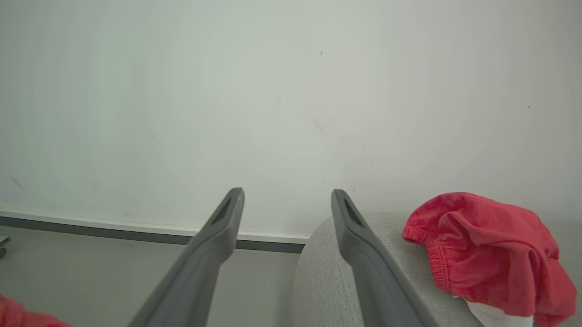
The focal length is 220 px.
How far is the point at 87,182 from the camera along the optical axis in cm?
64.0

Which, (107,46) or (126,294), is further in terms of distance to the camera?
(126,294)

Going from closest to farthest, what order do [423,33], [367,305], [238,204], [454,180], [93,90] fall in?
[367,305]
[238,204]
[423,33]
[93,90]
[454,180]

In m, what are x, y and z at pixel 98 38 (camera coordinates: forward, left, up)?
(0.475, 0.429, 0.319)

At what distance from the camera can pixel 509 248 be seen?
0.177 meters

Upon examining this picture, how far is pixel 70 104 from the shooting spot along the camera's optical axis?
1.766 feet

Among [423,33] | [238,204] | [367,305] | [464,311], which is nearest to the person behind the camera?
[367,305]

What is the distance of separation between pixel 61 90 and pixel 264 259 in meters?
0.709

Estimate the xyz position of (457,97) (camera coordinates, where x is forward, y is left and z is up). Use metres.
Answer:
(0.528, -0.407, 0.203)

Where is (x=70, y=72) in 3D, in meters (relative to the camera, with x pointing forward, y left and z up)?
(0.506, 0.526, 0.260)

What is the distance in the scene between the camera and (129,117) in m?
0.556

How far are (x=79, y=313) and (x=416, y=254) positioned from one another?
74.2 cm

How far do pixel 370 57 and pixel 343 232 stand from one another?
0.528 metres

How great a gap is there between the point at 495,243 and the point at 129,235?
899 mm

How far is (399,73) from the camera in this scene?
1.662 ft

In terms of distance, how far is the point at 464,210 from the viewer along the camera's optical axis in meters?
0.240

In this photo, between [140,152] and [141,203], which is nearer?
[140,152]

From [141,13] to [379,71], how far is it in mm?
534

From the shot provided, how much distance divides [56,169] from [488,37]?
116.9 cm

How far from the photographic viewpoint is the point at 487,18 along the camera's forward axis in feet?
1.479

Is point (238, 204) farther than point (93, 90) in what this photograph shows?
No

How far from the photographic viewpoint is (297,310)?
383 millimetres

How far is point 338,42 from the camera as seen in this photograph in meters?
0.481
